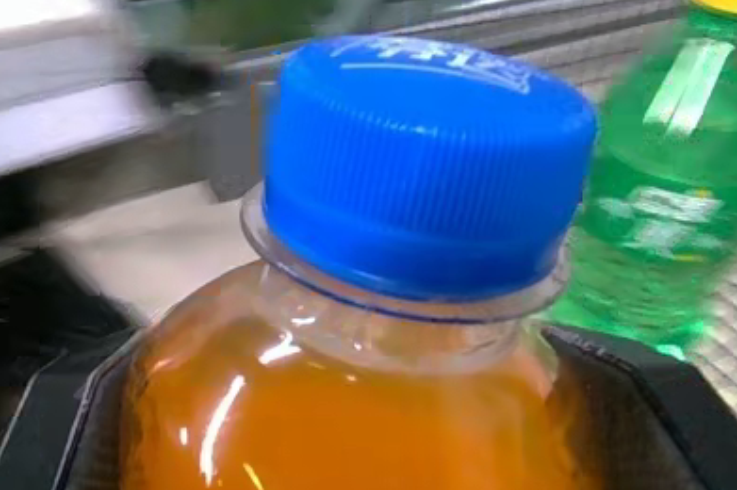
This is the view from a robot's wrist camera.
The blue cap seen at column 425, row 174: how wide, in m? 0.03
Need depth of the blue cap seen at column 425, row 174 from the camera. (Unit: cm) 6
